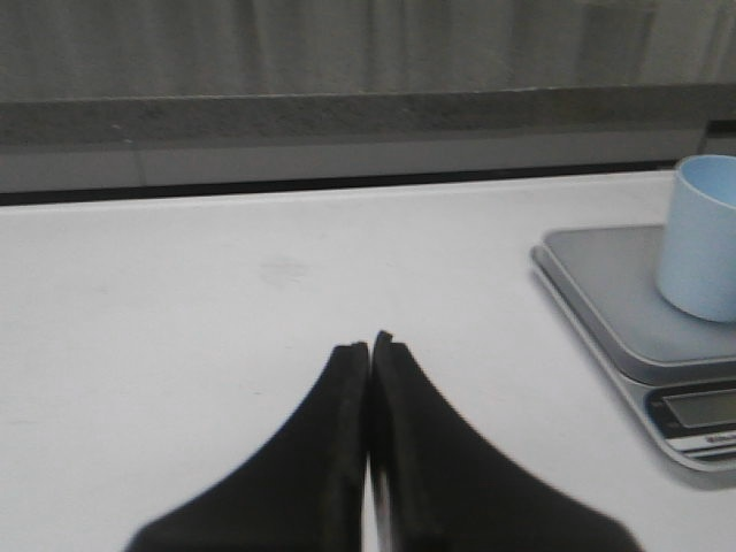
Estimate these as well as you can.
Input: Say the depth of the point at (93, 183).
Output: 0.527 m
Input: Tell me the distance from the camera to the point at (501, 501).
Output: 0.063 m
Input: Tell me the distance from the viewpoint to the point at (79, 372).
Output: 0.354 m
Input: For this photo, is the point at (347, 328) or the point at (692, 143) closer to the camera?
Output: the point at (347, 328)
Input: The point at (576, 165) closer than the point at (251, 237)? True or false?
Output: false
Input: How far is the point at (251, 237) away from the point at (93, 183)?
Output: 0.165 m
